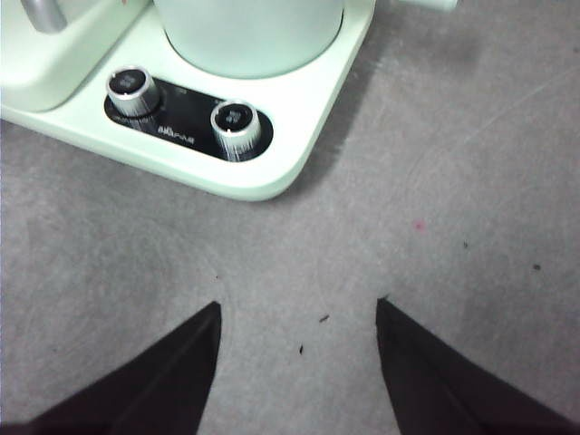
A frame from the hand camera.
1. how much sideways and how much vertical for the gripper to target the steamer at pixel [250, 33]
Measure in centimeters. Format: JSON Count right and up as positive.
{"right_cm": -3.3, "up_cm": 8.8}
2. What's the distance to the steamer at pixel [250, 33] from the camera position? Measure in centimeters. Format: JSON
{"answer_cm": 29.0}
